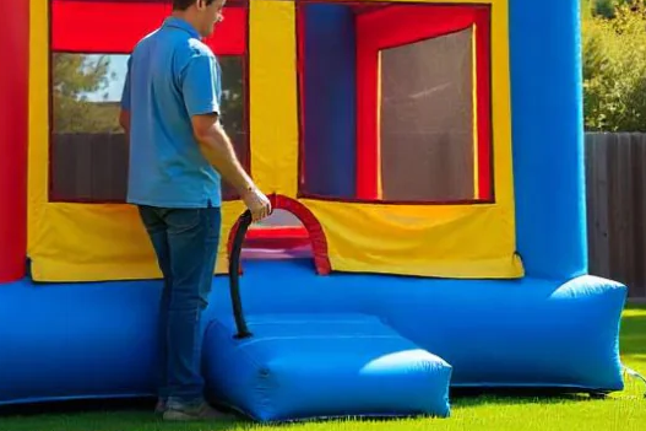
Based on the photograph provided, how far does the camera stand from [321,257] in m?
6.92

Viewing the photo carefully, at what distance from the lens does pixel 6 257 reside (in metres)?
6.29

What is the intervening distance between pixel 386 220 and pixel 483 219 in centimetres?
52

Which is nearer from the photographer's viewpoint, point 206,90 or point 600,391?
point 206,90

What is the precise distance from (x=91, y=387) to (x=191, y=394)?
0.55 metres

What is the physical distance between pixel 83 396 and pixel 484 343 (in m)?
1.95

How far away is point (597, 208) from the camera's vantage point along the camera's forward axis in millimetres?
15344

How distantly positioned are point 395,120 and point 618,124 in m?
15.5

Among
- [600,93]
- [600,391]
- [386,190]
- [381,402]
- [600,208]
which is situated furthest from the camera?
[600,93]

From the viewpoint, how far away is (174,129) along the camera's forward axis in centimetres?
608

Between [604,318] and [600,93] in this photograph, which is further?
[600,93]

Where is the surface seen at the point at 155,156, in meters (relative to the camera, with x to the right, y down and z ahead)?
(-0.72, -0.25, 6.07)

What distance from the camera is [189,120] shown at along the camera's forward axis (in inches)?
240

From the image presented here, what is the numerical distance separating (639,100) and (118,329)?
19.2 meters

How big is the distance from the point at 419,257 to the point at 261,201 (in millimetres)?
1409

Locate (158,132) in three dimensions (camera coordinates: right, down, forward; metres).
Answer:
(-0.70, -0.36, 6.09)

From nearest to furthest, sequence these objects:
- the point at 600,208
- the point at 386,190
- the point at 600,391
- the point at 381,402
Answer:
1. the point at 381,402
2. the point at 600,391
3. the point at 386,190
4. the point at 600,208

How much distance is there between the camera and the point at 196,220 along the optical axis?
19.9 ft

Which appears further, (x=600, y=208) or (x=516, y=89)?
(x=600, y=208)

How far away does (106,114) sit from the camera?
10.9m

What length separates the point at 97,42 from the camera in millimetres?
9603

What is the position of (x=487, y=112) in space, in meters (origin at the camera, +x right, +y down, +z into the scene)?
(0.84, -0.53, 7.32)

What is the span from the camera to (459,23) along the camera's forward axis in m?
8.09
